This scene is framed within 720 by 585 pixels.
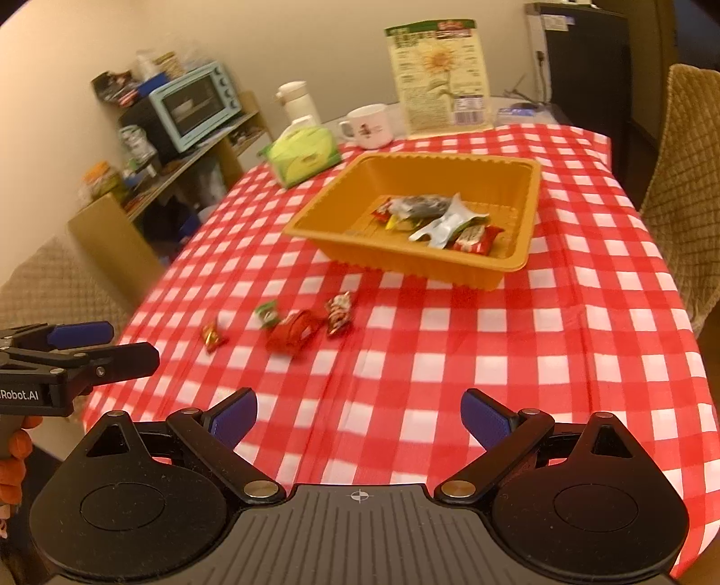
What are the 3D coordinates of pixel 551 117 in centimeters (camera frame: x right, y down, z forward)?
(44.1, -44.8, 58.9)

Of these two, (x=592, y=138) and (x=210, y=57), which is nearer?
(x=592, y=138)

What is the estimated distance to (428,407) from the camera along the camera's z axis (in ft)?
0.883

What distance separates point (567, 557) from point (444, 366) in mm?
259

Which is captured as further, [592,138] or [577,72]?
[577,72]

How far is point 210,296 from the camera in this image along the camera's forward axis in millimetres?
466

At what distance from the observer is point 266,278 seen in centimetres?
45.4

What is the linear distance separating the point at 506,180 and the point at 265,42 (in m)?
1.328

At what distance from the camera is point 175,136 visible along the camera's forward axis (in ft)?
3.345

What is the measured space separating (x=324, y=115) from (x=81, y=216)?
108.9 centimetres

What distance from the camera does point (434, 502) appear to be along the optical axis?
55 millimetres

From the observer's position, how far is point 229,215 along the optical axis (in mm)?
644

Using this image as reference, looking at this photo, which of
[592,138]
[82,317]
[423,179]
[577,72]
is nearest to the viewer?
[423,179]

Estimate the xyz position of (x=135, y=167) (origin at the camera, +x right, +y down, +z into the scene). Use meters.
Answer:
(-0.911, -0.587, 1.054)

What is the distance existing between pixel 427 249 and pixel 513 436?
0.242 m

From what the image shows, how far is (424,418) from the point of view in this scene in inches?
10.36

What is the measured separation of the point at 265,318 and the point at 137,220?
3.903 ft

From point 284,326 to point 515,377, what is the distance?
230 millimetres

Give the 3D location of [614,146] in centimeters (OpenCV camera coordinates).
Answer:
(82.5, -53.6, 75.6)

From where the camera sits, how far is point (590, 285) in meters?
0.291

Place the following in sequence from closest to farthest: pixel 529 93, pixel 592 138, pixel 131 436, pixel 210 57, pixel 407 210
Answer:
pixel 131 436
pixel 407 210
pixel 592 138
pixel 529 93
pixel 210 57

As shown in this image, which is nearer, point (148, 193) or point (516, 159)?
point (516, 159)

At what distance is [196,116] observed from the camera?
1.109 meters
